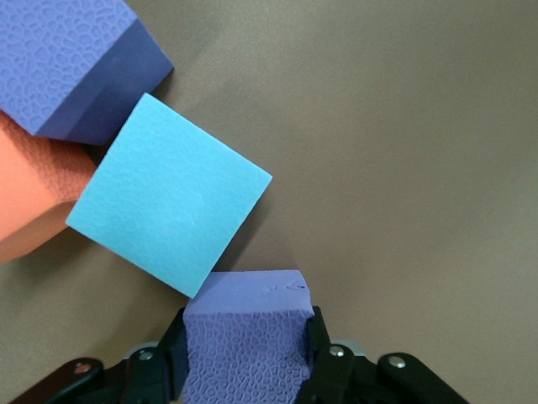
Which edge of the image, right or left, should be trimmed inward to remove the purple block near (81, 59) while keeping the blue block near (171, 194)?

Left

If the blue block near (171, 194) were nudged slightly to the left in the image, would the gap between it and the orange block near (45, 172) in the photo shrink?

Yes

